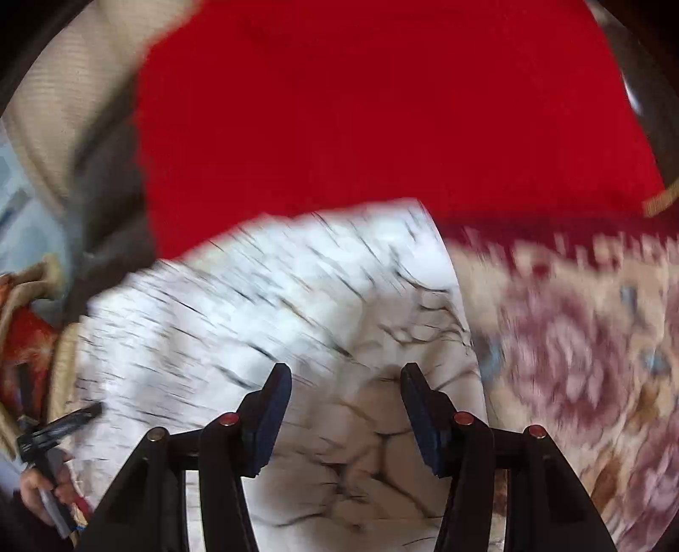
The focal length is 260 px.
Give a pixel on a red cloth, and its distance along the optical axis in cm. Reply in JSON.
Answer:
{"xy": [382, 106], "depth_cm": 20.4}

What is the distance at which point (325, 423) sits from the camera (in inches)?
4.95

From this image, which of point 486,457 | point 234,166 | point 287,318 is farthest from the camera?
point 234,166

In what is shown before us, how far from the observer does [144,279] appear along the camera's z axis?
9.72 inches

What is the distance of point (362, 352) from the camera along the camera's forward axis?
0.472ft

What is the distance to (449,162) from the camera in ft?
0.733

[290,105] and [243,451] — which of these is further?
[290,105]

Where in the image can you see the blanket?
(594, 361)

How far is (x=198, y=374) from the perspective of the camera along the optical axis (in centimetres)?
17.4

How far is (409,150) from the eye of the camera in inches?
8.80

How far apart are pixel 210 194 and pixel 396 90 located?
0.753 ft

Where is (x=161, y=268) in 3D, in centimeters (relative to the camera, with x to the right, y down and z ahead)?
(-21.5, -3.2, 24.9)

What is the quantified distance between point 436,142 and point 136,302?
1.218 feet

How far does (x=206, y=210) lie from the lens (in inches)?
10.20

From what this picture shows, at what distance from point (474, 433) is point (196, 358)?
0.198 m

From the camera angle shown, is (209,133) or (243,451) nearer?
(243,451)

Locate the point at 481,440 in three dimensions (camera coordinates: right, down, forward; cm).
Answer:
(4.3, 4.5, 6.3)

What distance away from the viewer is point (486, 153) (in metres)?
0.211

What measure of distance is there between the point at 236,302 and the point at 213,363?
0.051 meters
